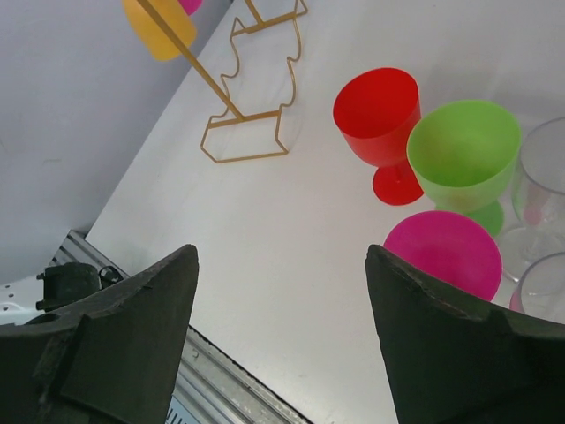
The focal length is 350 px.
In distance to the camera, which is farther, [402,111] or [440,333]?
[402,111]

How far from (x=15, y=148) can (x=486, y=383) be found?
0.833 meters

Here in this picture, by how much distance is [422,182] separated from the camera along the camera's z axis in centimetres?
29.2

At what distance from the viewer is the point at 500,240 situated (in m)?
0.383

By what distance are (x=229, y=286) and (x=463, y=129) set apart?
380mm

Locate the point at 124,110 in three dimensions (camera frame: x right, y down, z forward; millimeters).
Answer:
(-374, -234, 792)

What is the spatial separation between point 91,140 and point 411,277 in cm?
82.6

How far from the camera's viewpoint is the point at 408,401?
3.95 inches

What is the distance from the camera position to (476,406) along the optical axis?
0.069m

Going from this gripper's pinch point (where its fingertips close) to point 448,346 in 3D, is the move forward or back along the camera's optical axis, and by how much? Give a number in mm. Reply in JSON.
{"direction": "back", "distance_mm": 74}

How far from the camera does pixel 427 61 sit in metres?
0.523

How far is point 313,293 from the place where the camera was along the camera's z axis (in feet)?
1.514

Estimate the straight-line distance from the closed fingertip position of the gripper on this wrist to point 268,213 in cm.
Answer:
40.0

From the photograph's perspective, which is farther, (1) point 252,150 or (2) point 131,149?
(2) point 131,149

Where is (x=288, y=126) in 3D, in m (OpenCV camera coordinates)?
(0.005, -0.149, 0.603)

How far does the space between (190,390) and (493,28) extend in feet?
2.229

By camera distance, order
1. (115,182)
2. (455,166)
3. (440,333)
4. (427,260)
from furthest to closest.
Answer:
(115,182), (455,166), (427,260), (440,333)

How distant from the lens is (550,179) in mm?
380

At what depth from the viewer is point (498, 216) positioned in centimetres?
39.4

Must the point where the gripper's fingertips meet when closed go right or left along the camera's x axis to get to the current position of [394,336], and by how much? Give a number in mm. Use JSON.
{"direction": "right", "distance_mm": 37}

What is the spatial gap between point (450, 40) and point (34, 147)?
0.782 meters

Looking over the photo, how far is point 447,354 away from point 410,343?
0.075 ft

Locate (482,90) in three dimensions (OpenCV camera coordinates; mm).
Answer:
(268, -165, 464)

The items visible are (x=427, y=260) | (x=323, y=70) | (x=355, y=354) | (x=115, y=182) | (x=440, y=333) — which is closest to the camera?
(x=440, y=333)

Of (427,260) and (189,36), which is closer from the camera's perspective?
(427,260)

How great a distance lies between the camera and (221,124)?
2.245ft

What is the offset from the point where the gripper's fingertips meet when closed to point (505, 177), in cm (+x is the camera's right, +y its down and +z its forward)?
(17.3, -4.4, 11.7)
